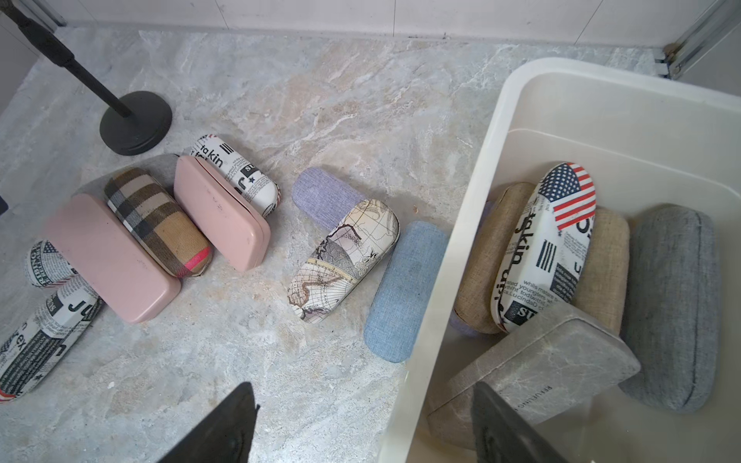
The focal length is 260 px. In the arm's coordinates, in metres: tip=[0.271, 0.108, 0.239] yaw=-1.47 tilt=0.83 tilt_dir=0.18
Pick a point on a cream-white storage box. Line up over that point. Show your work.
Cream-white storage box: pixel (642, 120)
Going straight down, the gripper lands at: (376, 365)
Offset right in the picture ≈ 0.211 m
Offset up in the picture ≈ 0.173 m
Picture right, in the arm's axes = (cos(yaw), sin(yaw)) = (cos(-1.47), sin(-1.47)) = (0.101, -0.995)
Picture up, in the arm's axes = (-sin(yaw), cos(yaw)) = (0.995, 0.101)
Move = offset right × picture right + offset up × picture up = 0.211 × (0.101, -0.995) + 0.173 × (0.995, 0.101) = (0.193, -0.192) m
New position = tip + move = (0.271, 0.108) + (0.193, -0.192) = (0.464, -0.084) m
Distance to move = √(0.193² + (-0.192)²) = 0.272 m
Lined up before moving (within 0.02 m)? 0.272 ≥ 0.02, so no
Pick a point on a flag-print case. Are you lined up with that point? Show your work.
Flag-print case: pixel (550, 249)
Going straight down, the gripper lands at: (376, 365)
Offset right in the picture ≈ 0.150 m
Offset up in the picture ≈ 0.090 m
Picture right, in the arm's axes = (cos(yaw), sin(yaw)) = (cos(-1.47), sin(-1.47)) = (0.101, -0.995)
Picture up, in the arm's axes = (-sin(yaw), cos(yaw)) = (0.995, 0.101)
Move = offset right × picture right + offset up × picture up = 0.150 × (0.101, -0.995) + 0.090 × (0.995, 0.101) = (0.105, -0.140) m
New position = tip + move = (0.271, 0.108) + (0.105, -0.140) = (0.376, -0.032) m
Distance to move = √(0.105² + (-0.140)²) = 0.175 m
Lined up (within 0.02 m)? 0.175 ≥ 0.02, so no
